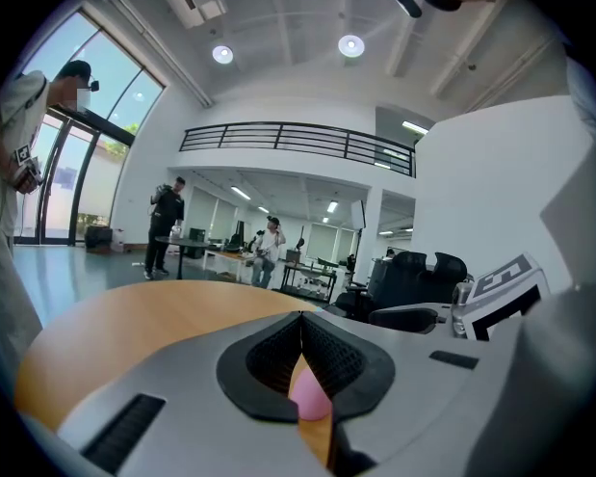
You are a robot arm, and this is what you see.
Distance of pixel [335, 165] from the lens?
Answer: In camera coordinates, pixel [335, 165] has a depth of 87.6 in.
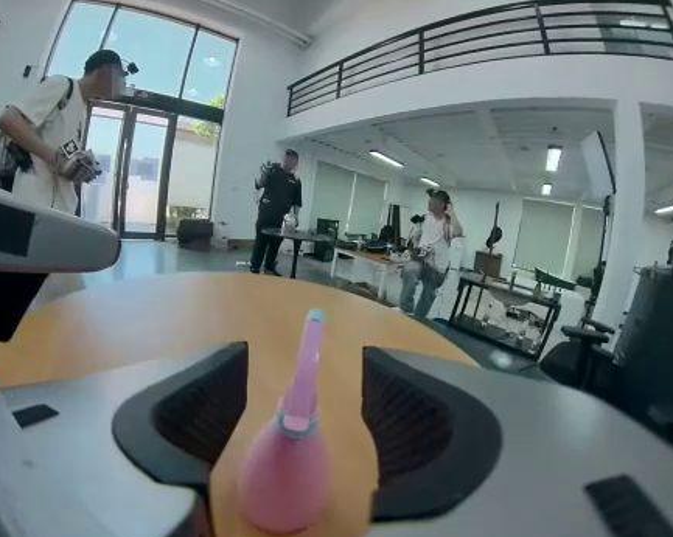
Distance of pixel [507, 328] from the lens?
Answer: In camera coordinates, pixel [507, 328] has a depth of 88.9 in.
